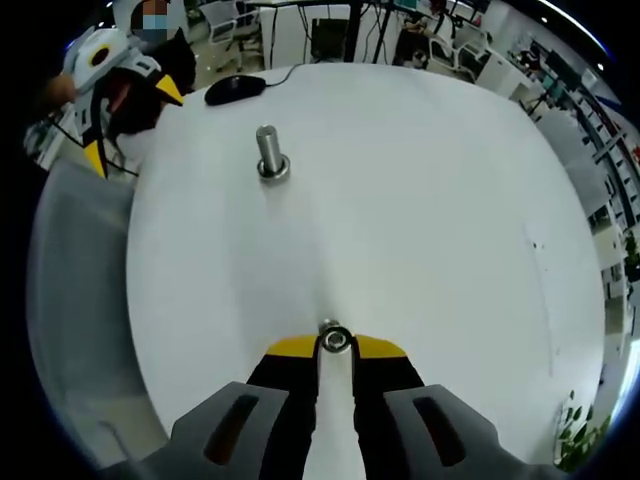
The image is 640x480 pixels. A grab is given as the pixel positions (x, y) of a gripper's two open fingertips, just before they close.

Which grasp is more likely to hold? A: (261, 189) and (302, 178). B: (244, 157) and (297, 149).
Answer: B

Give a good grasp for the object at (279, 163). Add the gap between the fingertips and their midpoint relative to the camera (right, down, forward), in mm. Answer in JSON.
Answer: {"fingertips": [[250, 174], [290, 137]], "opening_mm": 59, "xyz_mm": [-54, -88, 188]}

